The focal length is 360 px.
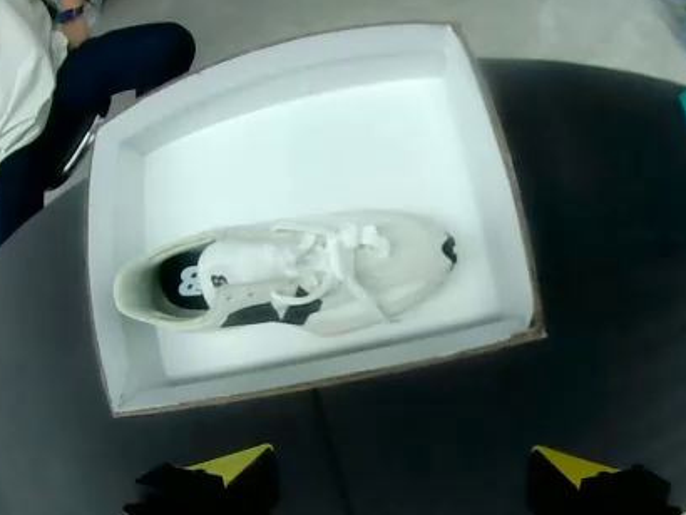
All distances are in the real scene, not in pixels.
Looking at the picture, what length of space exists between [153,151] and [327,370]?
0.345 m

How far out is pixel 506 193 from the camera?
0.251 metres

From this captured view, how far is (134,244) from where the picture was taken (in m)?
0.351

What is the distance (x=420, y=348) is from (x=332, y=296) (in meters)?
0.079

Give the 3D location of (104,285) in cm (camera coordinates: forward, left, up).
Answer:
(28.8, 23.5, -1.4)

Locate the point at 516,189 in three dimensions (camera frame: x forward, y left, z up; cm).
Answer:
(24.2, -12.7, 5.6)

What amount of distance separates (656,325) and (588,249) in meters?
0.140

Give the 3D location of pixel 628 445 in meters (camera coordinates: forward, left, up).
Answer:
(0.279, -0.344, -0.219)

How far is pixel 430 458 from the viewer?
31.1 cm

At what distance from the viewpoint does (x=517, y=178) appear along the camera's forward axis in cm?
33.7

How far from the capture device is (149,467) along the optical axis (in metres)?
0.346

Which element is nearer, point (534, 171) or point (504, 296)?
point (504, 296)

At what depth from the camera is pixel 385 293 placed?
283mm

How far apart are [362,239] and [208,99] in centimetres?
22.9

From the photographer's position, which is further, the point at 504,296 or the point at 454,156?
the point at 454,156

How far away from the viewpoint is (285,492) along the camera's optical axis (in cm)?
32.3

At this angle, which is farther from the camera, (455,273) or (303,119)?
(303,119)

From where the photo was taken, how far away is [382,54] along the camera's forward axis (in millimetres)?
310

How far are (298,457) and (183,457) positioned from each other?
0.150 m

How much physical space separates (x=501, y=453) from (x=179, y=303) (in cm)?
36.4

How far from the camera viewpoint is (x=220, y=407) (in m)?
0.343
